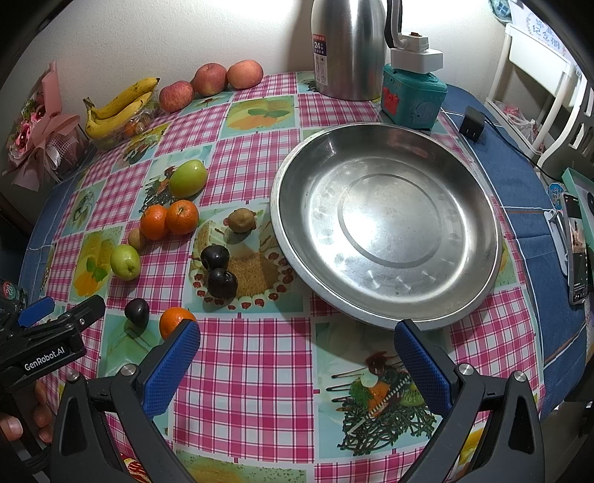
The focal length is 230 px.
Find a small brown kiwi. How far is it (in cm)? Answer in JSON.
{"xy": [242, 220], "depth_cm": 20.8}
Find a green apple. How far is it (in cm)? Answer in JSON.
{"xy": [190, 177], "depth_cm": 22.7}
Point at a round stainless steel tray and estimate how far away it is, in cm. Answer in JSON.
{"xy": [382, 220], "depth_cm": 21.6}
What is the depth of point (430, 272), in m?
0.187
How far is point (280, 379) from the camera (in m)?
0.160
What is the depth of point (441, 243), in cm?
19.7
